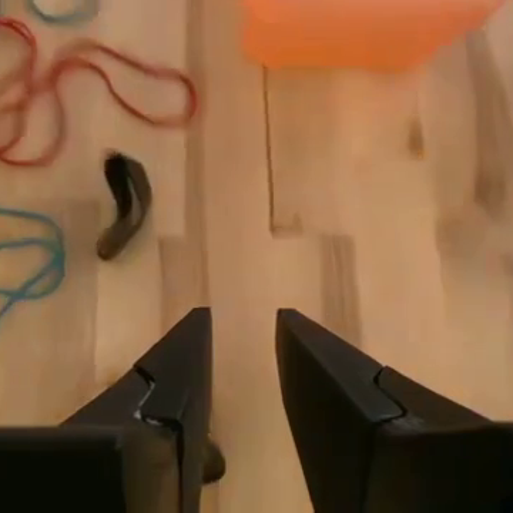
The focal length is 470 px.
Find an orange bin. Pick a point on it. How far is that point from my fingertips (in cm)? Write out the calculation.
Where the fingertips would meet: at (255, 332), depth ≈ 10.9 cm
Orange bin: at (378, 34), depth ≈ 22.5 cm
Ahead = object depth - fingertip depth = 22.5 - 10.9 = 11.6 cm
Right of the fingertips ≈ 7.1 cm
Down from the fingertips ≈ -12.5 cm
Total distance = sqrt(ahead^2 + right^2 + down^2) = sqrt(11.6^2 + 7.1^2 + (-12.5)^2) = 18.5 cm
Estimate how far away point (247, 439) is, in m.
0.217
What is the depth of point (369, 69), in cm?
26.1
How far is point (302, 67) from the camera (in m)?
0.260
